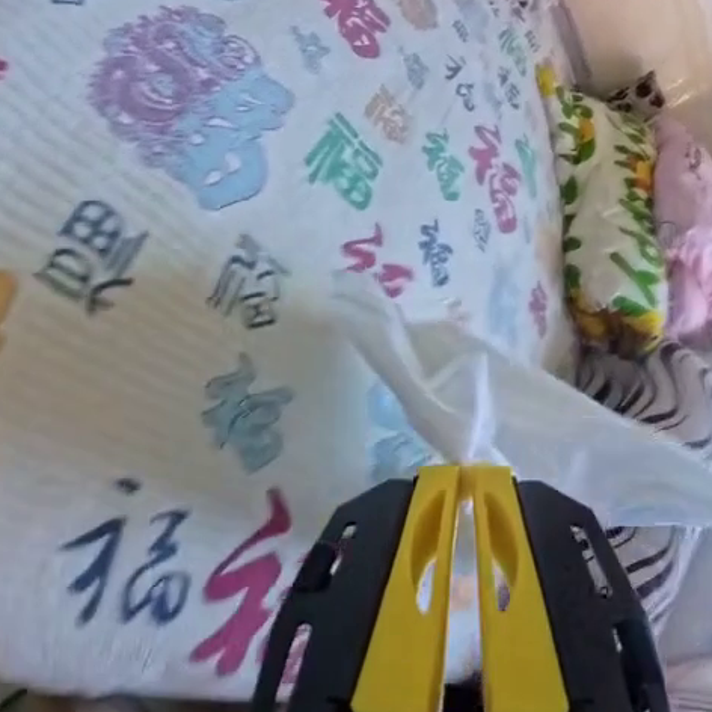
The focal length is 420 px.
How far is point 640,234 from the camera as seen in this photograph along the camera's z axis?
40.24 inches

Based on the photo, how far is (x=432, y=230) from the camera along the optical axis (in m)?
0.551

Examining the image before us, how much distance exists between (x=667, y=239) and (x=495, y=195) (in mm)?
699

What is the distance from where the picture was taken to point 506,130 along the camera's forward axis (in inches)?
31.48

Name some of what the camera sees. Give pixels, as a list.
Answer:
- character-printed bed cover (190, 171)

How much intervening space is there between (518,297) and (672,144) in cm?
99.1

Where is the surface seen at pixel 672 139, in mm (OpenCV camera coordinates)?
(980, -815, 1106)

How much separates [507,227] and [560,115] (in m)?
0.585

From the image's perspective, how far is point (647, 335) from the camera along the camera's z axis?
1012 millimetres

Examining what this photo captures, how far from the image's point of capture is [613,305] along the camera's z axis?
977 millimetres

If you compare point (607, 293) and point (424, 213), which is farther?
point (607, 293)

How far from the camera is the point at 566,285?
3.487 ft

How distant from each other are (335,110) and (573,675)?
1.620ft

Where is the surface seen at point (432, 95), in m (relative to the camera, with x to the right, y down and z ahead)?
(0.088, -0.391, 0.582)

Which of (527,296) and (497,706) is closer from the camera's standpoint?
(497,706)

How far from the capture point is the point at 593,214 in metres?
1.044

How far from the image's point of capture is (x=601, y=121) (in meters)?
1.102

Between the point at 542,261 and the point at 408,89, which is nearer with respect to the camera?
the point at 408,89
